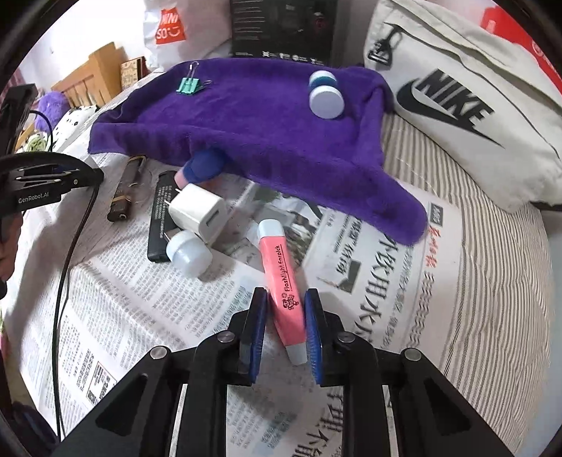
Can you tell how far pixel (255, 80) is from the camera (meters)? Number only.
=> 0.271
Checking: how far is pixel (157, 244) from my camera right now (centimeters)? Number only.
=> 13.1
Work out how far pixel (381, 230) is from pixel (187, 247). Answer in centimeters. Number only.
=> 12.7
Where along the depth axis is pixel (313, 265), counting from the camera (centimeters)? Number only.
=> 13.6
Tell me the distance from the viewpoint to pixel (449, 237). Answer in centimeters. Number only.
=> 13.8
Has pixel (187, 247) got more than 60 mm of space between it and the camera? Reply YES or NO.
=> YES
